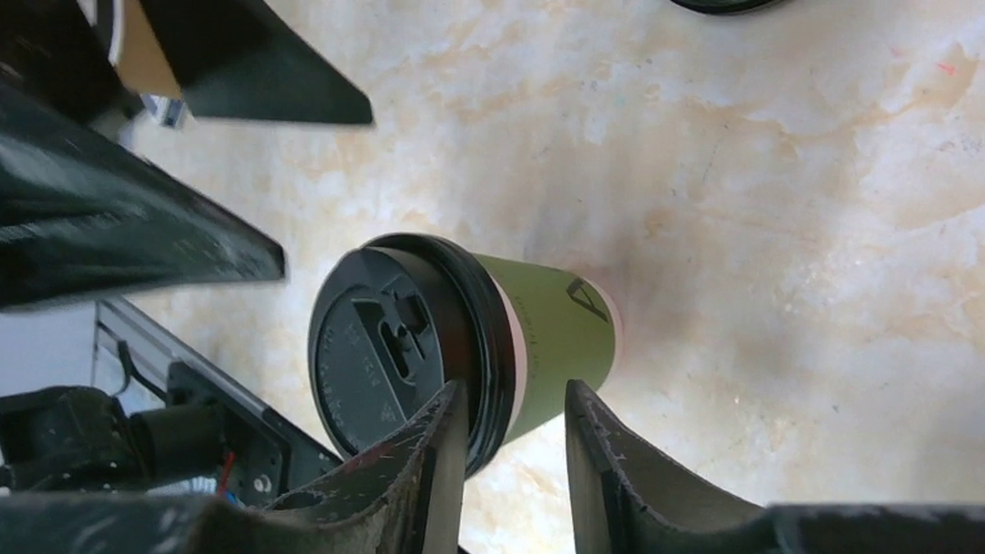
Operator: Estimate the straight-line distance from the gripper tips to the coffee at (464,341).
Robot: 2.3 cm
